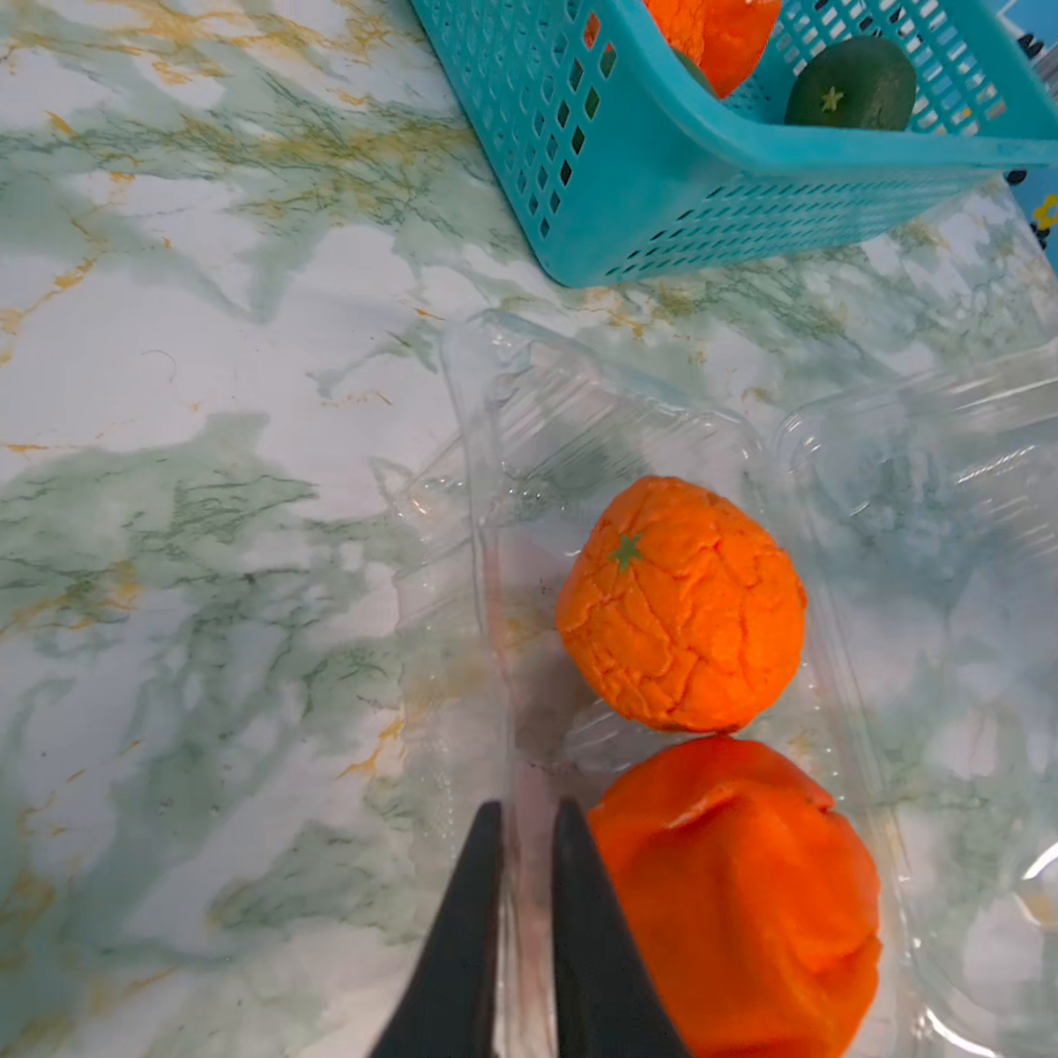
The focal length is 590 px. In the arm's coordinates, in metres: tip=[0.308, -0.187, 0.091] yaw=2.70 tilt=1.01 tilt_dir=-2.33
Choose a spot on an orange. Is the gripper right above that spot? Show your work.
Orange: pixel (680, 619)
Spot straight below the gripper: (384, 823)
Offset right in the image ~ 0.051 m
Offset up in the image ~ 0.043 m
Image right, in the arm's axes = (cos(yaw), sin(yaw)) = (cos(2.70), sin(2.70)) = (-0.904, 0.427)
Image up, in the arm's axes = (-sin(yaw), cos(yaw)) = (-0.427, -0.904)
Move = offset right * image right + offset up * image up = 0.051 * (-0.904, 0.427) + 0.043 * (-0.427, -0.904) = (-0.064, -0.017) m
Target = tip + move = (0.308, -0.187) + (-0.064, -0.017) = (0.244, -0.204) m
Distance to move = sqrt((-0.064)**2 + (-0.017)**2) = 0.066 m
Lined up (within 0.02 m)? 0.066 >= 0.02, so no
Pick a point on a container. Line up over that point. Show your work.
Container: pixel (1056, 711)
Spot straight below the gripper: (384, 823)
Offset right in the image ~ 0.358 m
Offset up in the image ~ 0.048 m
Image right, in the arm's axes = (cos(yaw), sin(yaw)) = (cos(2.70), sin(2.70)) = (-0.904, 0.427)
Image up, in the arm's axes = (-sin(yaw), cos(yaw)) = (-0.427, -0.904)
Move = offset right * image right + offset up * image up = 0.358 * (-0.904, 0.427) + 0.048 * (-0.427, -0.904) = (-0.344, 0.109) m
Target = tip + move = (0.308, -0.187) + (-0.344, 0.109) = (-0.036, -0.078) m
Distance to move = sqrt((-0.344)**2 + 0.109**2) = 0.361 m
Lined up to begin with (within 0.02 m)? 0.361 >= 0.02, so no
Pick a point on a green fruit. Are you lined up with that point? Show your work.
Green fruit: pixel (856, 85)
Spot straight below the gripper: (384, 823)
Offset right in the image ~ 0.223 m
Offset up in the image ~ 0.360 m
Image right, in the arm's axes = (cos(yaw), sin(yaw)) = (cos(2.70), sin(2.70)) = (-0.904, 0.427)
Image up, in the arm's axes = (-sin(yaw), cos(yaw)) = (-0.427, -0.904)
Move = offset right * image right + offset up * image up = 0.223 * (-0.904, 0.427) + 0.360 * (-0.427, -0.904) = (-0.355, -0.230) m
Target = tip + move = (0.308, -0.187) + (-0.355, -0.230) = (-0.047, -0.417) m
Distance to move = sqrt((-0.355)**2 + (-0.230)**2) = 0.423 m
Lined up (within 0.02 m)? 0.423 >= 0.02, so no
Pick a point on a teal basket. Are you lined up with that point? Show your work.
Teal basket: pixel (651, 178)
Spot straight below the gripper: (384, 823)
Offset right in the image ~ 0.048 m
Offset up in the image ~ 0.175 m
Image right, in the arm's axes = (cos(yaw), sin(yaw)) = (cos(2.70), sin(2.70)) = (-0.904, 0.427)
Image up, in the arm's axes = (-sin(yaw), cos(yaw)) = (-0.427, -0.904)
Move = offset right * image right + offset up * image up = 0.048 * (-0.904, 0.427) + 0.175 * (-0.427, -0.904) = (-0.118, -0.138) m
Target = tip + move = (0.308, -0.187) + (-0.118, -0.138) = (0.190, -0.325) m
Distance to move = sqrt((-0.118)**2 + (-0.138)**2) = 0.182 m
Lined up (within 0.02 m)? 0.182 >= 0.02, so no
